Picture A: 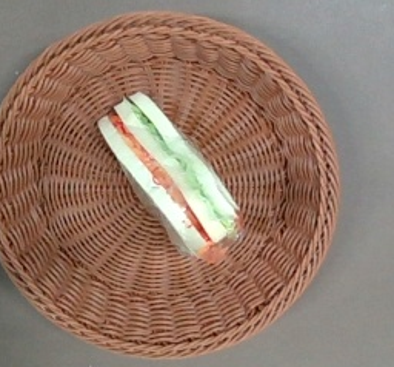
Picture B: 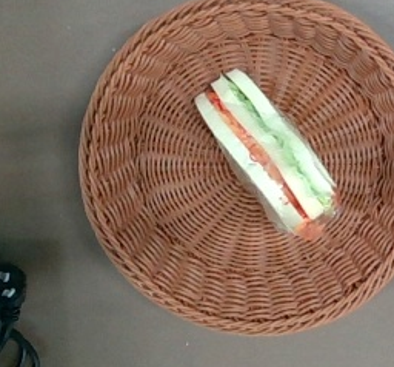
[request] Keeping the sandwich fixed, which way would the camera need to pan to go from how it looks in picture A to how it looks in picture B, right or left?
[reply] Left
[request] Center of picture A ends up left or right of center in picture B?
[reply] Right
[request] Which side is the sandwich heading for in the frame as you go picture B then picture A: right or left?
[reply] Left
